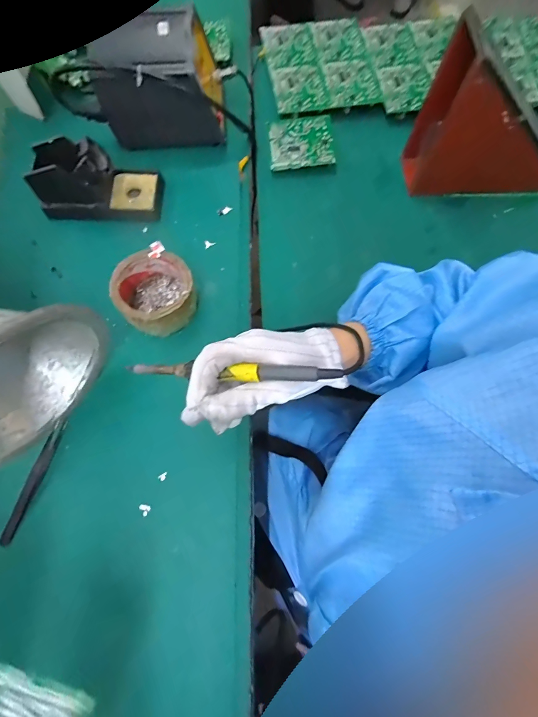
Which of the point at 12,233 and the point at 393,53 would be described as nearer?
the point at 12,233

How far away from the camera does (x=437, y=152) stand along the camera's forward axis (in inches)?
16.62

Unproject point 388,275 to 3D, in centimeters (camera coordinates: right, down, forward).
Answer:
(12.1, -8.4, 33.3)

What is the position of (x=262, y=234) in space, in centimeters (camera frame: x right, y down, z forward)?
(-1.0, -19.1, 50.6)

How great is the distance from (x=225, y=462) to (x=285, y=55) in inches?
25.60

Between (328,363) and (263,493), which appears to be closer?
(328,363)

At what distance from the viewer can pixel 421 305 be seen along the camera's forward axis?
1.001 feet

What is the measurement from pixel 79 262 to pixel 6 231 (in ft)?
0.380

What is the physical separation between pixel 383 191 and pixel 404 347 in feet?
1.005

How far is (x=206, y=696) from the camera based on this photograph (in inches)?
11.69

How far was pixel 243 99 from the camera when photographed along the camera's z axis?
0.523 m

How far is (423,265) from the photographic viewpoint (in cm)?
45.9

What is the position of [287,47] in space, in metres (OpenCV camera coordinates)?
(0.032, -0.520, 0.549)

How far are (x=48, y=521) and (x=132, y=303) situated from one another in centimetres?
25.5

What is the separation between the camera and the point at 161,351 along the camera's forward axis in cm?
39.2

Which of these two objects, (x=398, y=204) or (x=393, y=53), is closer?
(x=398, y=204)

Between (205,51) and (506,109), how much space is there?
39.4cm

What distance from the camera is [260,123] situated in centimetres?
51.8

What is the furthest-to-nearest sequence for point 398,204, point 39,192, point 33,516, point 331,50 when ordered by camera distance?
point 331,50
point 398,204
point 39,192
point 33,516

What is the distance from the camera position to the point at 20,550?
33.0 cm

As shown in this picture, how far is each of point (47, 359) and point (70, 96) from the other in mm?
362

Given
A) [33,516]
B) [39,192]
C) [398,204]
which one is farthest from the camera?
[398,204]

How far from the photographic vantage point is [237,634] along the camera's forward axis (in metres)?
0.314
